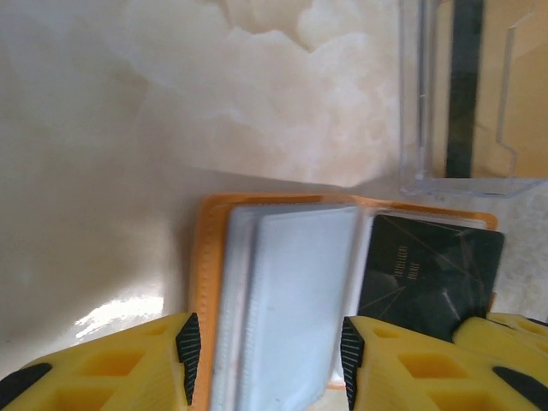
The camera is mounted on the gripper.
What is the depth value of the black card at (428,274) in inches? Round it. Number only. 6
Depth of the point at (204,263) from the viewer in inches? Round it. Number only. 4
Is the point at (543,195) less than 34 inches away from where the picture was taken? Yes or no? yes
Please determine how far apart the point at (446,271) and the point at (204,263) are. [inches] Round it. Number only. 4
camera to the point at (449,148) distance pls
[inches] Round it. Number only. 7
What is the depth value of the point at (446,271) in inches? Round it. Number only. 6
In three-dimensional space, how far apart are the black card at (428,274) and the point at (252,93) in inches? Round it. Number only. 4
